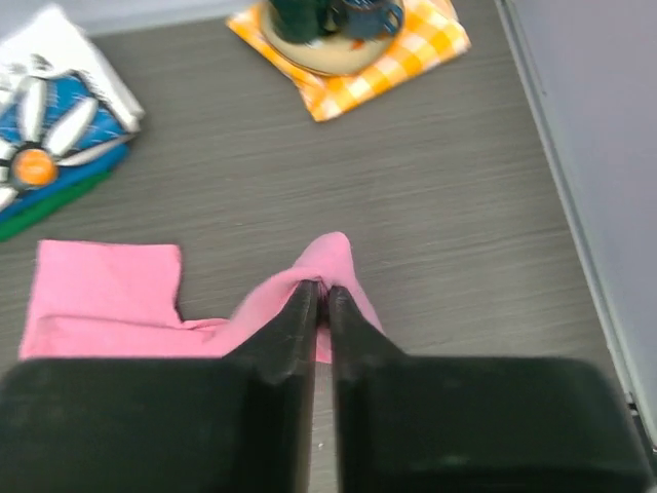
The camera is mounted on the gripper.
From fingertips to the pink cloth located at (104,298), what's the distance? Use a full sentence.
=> Right now, the pink cloth located at (104,298) is 0.436m from the gripper tips.
